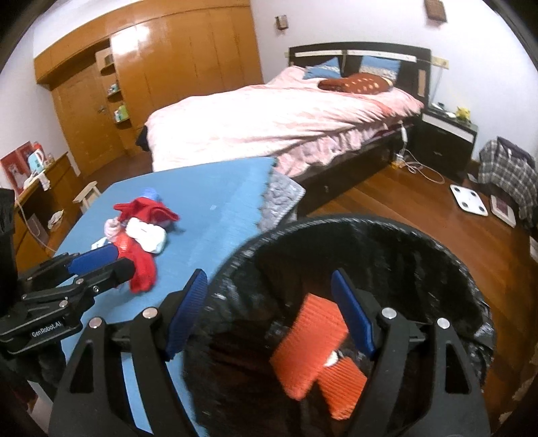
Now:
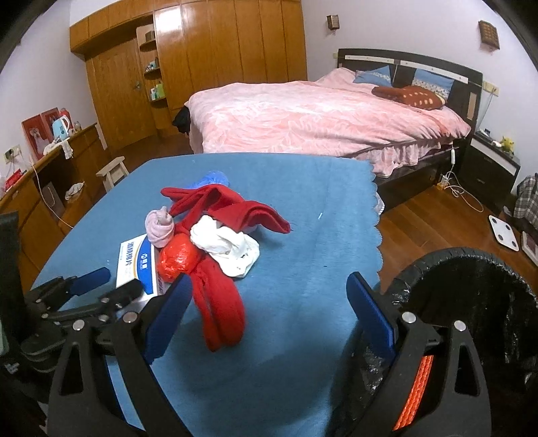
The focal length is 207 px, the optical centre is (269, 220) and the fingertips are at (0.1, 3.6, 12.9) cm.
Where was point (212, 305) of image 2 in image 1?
[136, 267]
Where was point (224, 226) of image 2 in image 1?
[142, 222]
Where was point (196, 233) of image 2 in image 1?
[129, 228]
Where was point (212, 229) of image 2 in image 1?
[137, 225]
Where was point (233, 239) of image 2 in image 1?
[146, 229]
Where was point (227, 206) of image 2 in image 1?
[142, 209]
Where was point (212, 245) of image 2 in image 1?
[137, 234]
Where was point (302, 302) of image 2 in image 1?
[187, 263]
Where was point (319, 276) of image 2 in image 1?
[200, 247]
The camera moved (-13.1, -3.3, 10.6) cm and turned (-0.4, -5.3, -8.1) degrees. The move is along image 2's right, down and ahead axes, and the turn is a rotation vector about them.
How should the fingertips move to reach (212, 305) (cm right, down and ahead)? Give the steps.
Match in image 1: (136, 267)
Lens distortion: noticeable, but triangulation still works here
With the camera's turn undone = (136, 267) rotated by (0.4, 5.3, 8.1) degrees = (157, 246)
Shift in y = 246 − 305 = -59 px
Pixels from centre = 246 − 220 = 26 px
Depth = (focal length × move down − pixels from centre × move ahead) / shift = (207 × (-3.3) − 26 × 10.6) / (-59) = (-683.1 − 275.6) / (-59) = -958.7 / (-59) = 16.2 cm
Right of the camera ≈ -4.9 cm
Down from the camera ≈ 7.3 cm
Offset = (right, down, depth) − fingertips = (-4.9, 7.3, 16.2) − (0.1, 3.6, 12.9) = (-5.0, 3.7, 3.3) cm
Between the fingers? no
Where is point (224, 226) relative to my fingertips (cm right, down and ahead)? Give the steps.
Match in image 1: (142, 222)
Lens distortion: too large to triangulate
Depth by eye ≈ 19.4 cm
Right of the camera = (x − centre x) × depth / focal length = (224 − 269) × 19.4 / 207 = -4.2 cm
Down from the camera = (y − centre y) × depth / focal length = (226 − 220) × 19.4 / 207 = 0.6 cm
Offset = (right, down, depth) − fingertips = (-4.2, 0.6, 19.4) − (0.1, 3.6, 12.9) = (-4.3, -3.0, 6.5) cm
Between the fingers? no
